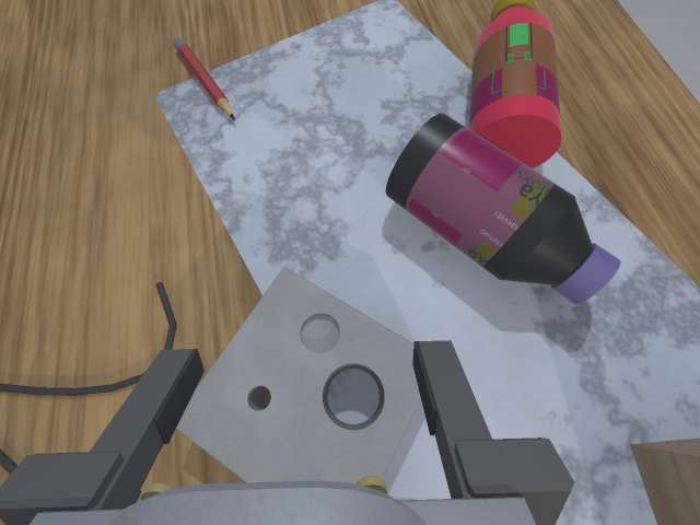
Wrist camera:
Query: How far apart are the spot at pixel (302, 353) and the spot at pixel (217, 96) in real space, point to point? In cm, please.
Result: Approximately 20.1 cm
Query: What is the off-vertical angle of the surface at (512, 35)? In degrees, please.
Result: Approximately 67 deg
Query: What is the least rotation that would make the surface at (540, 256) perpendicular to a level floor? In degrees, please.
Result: Approximately 35 deg
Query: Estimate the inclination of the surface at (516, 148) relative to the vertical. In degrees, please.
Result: Approximately 0 deg
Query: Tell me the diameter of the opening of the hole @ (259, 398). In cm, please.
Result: Approximately 1.0 cm
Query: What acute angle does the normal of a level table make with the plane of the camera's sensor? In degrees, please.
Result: Approximately 68 deg
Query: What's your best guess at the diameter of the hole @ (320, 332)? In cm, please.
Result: Approximately 1.9 cm
